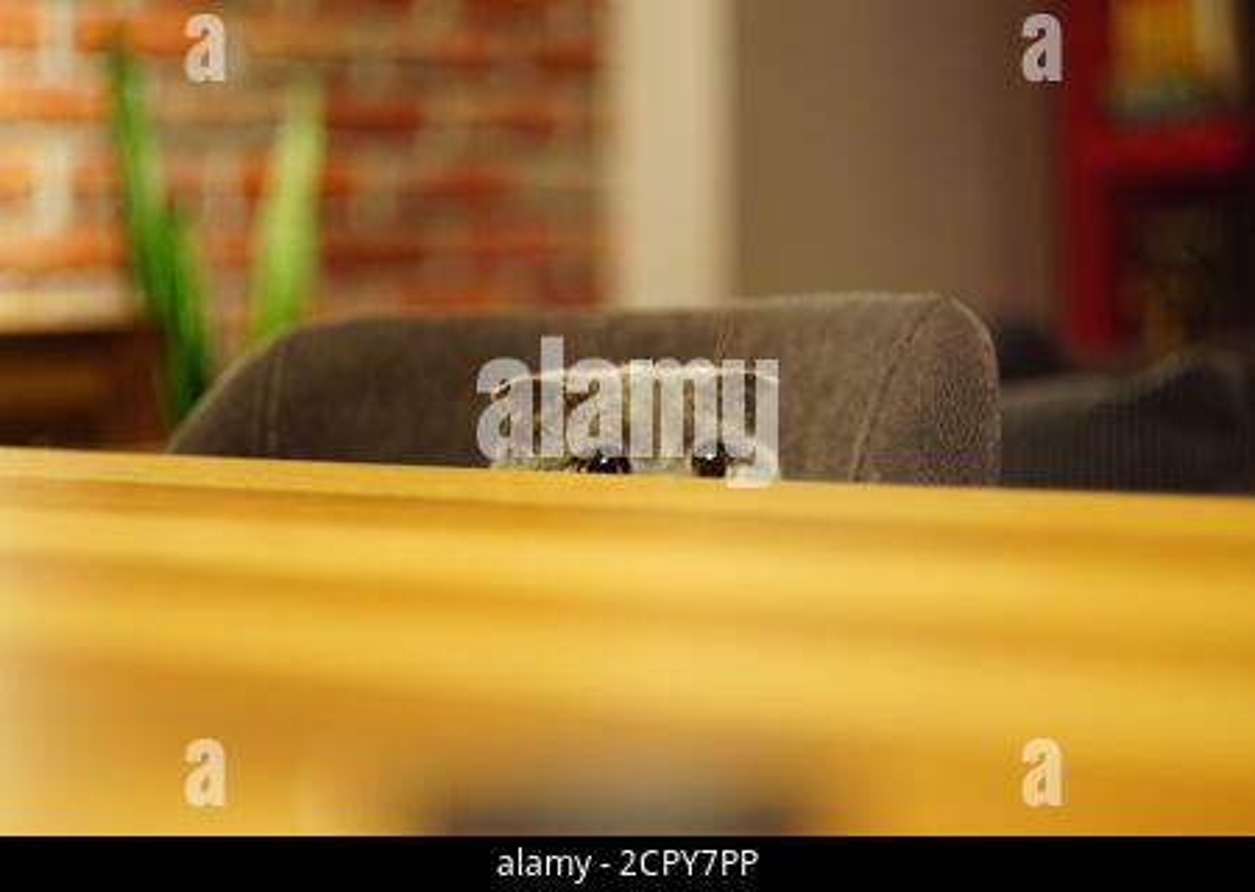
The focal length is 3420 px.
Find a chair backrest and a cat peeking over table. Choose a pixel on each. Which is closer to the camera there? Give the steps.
Chair backrest: at (818, 344), depth ≈ 165.9 cm
Cat peeking over table: at (634, 419), depth ≈ 147.5 cm
Comparison: 147.5 < 165.9
Answer: cat peeking over table
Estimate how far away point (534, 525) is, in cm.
109.9
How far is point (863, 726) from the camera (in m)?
1.060
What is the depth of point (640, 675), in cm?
107.6
